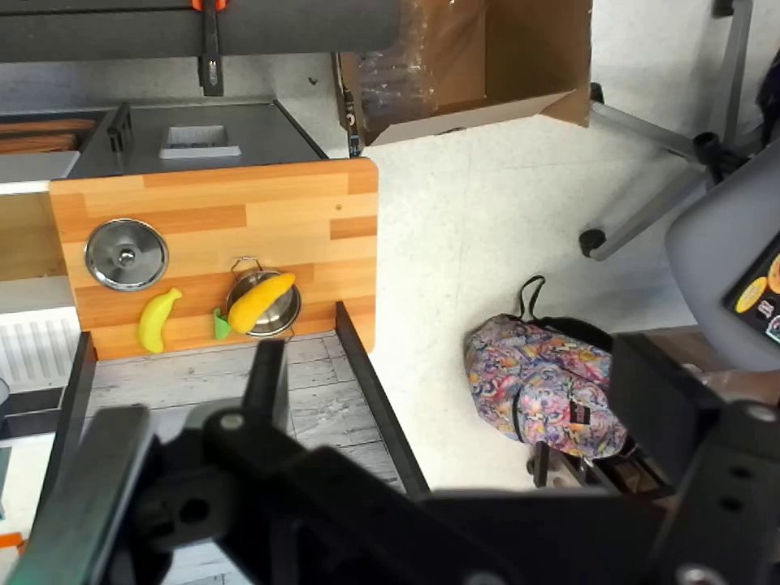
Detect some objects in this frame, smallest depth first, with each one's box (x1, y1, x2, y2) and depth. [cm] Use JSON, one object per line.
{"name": "silver pot lid", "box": [84, 219, 168, 291], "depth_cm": 71.2}
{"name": "yellow banana", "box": [228, 274, 295, 334], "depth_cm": 74.6}
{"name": "yellow banana", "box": [138, 288, 183, 353], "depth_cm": 74.7}
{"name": "metal pot", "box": [226, 257, 302, 338], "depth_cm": 78.0}
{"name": "cardboard box", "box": [336, 0, 592, 146], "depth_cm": 110.7}
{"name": "colorful backpack", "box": [466, 275, 627, 461], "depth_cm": 136.9}

